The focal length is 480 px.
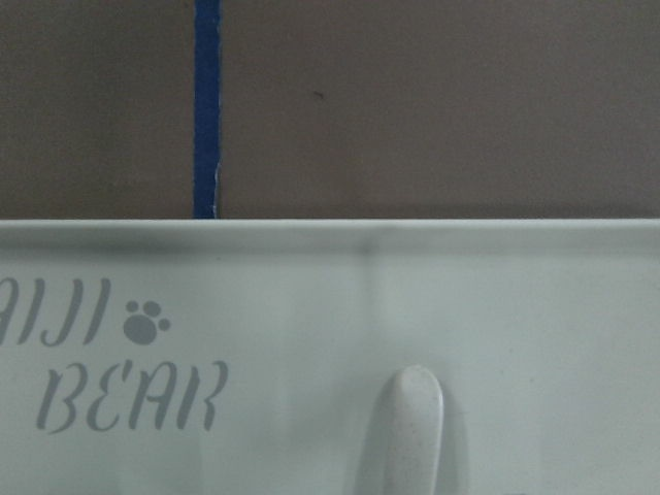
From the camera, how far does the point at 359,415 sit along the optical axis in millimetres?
167

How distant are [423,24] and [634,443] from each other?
167mm

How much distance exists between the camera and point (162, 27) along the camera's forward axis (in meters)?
0.18

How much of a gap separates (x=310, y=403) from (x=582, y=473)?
97 millimetres

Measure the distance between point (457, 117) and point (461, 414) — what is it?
0.348 feet

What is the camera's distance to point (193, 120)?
175mm

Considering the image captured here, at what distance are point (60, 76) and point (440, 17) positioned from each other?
5.56 inches

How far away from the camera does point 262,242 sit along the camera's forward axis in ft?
0.55

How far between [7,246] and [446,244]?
15.4 cm

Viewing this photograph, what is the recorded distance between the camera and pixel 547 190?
174 mm

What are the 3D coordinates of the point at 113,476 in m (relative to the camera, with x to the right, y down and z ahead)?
(-0.075, 0.079, 0.166)

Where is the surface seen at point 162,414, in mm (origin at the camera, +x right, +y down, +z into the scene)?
(-58, 57, 167)

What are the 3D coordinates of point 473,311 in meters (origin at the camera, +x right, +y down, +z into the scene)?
(0.051, 0.022, 0.169)

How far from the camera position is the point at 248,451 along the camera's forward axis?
166 mm

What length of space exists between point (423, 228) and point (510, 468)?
89mm

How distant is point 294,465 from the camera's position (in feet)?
0.55

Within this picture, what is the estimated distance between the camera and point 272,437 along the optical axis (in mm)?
167

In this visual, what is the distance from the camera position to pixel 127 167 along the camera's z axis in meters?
0.17
